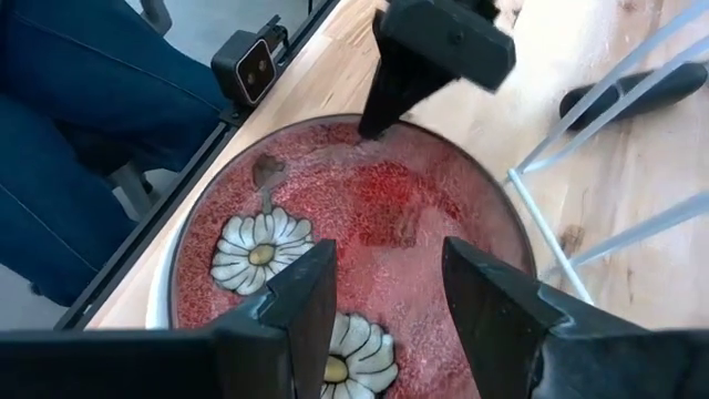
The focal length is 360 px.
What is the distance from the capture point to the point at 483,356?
0.267 ft

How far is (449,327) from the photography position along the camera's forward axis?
21.7 cm

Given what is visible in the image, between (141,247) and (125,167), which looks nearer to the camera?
(141,247)

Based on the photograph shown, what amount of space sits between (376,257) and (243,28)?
1617 mm

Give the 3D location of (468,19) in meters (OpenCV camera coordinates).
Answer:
(0.046, -0.070, 0.141)

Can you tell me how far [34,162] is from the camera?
1.709 feet

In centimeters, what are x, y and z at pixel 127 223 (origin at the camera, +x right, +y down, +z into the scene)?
(-38.9, 4.6, 62.1)

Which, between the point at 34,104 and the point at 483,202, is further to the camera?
the point at 34,104

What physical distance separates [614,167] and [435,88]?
179 millimetres

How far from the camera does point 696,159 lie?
289 millimetres

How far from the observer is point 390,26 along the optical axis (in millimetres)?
145

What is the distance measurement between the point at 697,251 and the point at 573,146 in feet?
0.363

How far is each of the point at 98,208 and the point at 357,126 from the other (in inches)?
20.50

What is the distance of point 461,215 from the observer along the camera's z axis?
0.243 metres

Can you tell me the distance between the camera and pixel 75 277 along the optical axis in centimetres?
52.4

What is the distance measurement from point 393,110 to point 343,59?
14.7 centimetres

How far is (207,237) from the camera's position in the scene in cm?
23.2

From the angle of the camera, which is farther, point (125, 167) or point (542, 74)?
point (125, 167)

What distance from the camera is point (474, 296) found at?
3.31 inches

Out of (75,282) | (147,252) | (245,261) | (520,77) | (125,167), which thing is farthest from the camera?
(125,167)

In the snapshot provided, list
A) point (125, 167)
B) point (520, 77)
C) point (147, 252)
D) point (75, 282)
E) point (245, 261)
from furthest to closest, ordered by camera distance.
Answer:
1. point (125, 167)
2. point (75, 282)
3. point (520, 77)
4. point (147, 252)
5. point (245, 261)

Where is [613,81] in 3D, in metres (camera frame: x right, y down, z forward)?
(0.208, -0.092, 0.283)

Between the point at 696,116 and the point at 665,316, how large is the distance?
0.185 m
